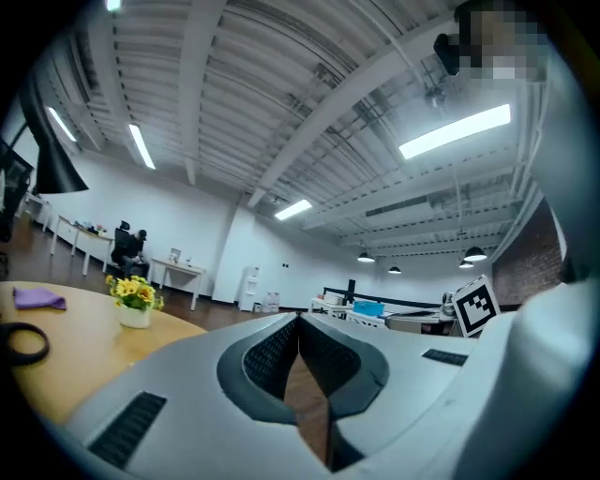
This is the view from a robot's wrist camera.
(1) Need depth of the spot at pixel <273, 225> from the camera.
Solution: The z-distance from the camera to the spot at pixel <273, 225> is 4.13 metres.
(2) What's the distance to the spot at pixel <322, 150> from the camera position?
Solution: From the viewpoint of this photo, the spot at pixel <322, 150> is 1.92 metres away.
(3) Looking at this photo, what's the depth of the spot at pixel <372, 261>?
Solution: The spot at pixel <372, 261> has a depth from the camera of 4.15 metres.
